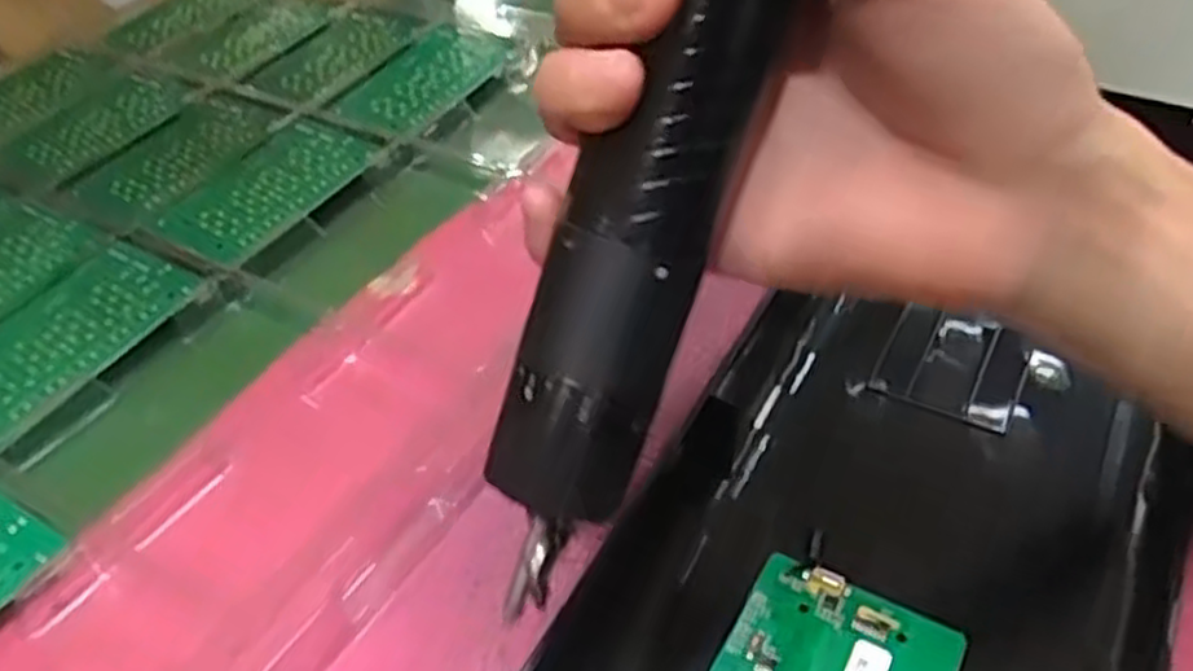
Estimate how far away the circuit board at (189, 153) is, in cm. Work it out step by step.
Edge pixels: (94, 213), (255, 104)
Real size: about 10.1 cm
Apparent size = sqrt((255 - 94)^2 + (213 - 104)^2) = 194 px
Focal length: about 930 px
Distance from the camera = focal length * real size / apparent size = 930 * 10.1 / 194 = 48.4 cm
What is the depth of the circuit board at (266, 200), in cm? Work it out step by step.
Edge pixels: (189, 248), (353, 133)
Real size: about 9.8 cm
Apparent size = sqrt((353 - 189)^2 + (248 - 133)^2) = 200 px
Distance from the camera = focal length * real size / apparent size = 930 * 9.8 / 200 = 45.6 cm
